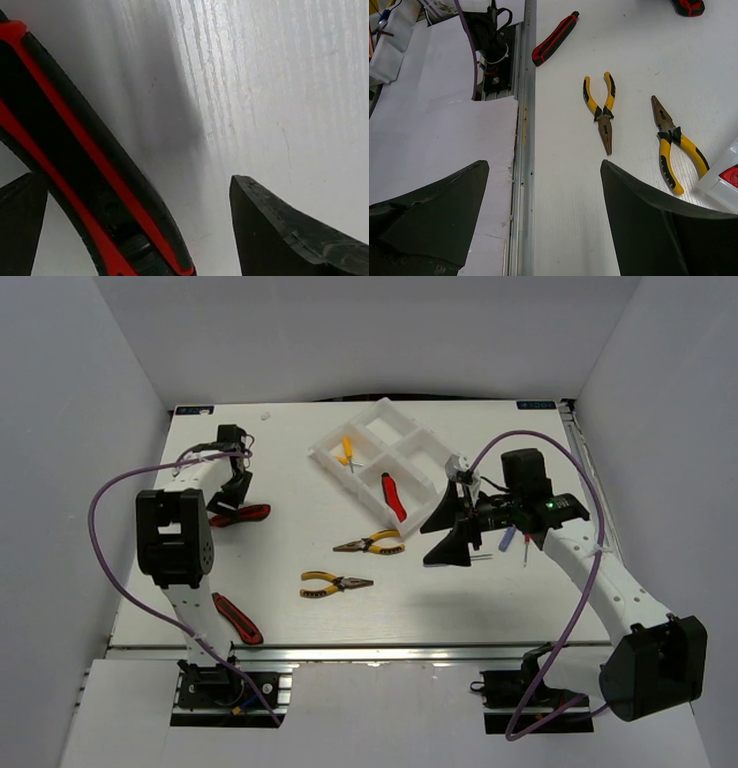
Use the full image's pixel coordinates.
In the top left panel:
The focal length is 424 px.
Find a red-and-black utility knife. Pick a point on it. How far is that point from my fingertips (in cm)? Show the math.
Where the fingertips would meet: at (135, 184), depth ≈ 14.9 cm
Red-and-black utility knife: at (68, 159), depth ≈ 14.3 cm
Forward = object depth - fingertip depth = 14.3 - 14.9 = -0.6 cm
Right of the fingertips ≈ -2.3 cm
Down from the fingertips ≈ -0.9 cm
Straight-line distance = √(forward² + right² + down²) = √((-0.6)² + (-2.3)² + (-0.9)²) = 2.5 cm
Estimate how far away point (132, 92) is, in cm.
16.5
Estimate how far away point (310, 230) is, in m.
0.092
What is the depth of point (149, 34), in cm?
15.7
